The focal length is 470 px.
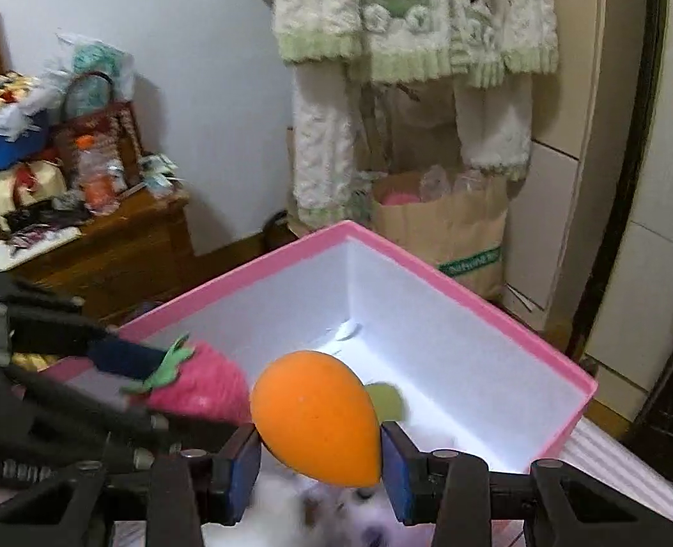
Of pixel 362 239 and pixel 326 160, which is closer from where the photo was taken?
pixel 362 239

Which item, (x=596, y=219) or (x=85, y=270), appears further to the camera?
(x=596, y=219)

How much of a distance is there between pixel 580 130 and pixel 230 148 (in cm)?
96.6

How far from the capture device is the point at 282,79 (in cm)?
135.8

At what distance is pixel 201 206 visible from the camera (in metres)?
1.42

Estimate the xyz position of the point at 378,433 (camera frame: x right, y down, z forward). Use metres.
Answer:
(0.013, 0.047, 0.136)

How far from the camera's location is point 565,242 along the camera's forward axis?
1.11 m

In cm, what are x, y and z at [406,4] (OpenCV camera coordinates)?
(11.9, -45.0, 69.7)

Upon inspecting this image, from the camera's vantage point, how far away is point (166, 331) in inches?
10.92

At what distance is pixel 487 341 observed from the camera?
0.26 meters

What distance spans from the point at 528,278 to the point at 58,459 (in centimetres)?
128.6

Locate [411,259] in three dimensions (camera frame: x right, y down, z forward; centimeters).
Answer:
(4.7, -0.9, 29.6)

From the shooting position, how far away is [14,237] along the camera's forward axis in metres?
0.85

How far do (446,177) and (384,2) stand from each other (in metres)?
0.48

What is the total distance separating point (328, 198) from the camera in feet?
2.99

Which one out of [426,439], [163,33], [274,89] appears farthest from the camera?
[274,89]

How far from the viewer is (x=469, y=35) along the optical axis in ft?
2.57

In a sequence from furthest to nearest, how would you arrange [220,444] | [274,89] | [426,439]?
[274,89], [426,439], [220,444]

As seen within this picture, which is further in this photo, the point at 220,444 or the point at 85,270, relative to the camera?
the point at 85,270

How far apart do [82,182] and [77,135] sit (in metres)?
0.18

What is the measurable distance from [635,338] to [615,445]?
30.49 inches

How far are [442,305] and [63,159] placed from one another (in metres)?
1.01

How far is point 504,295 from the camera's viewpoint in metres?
1.34
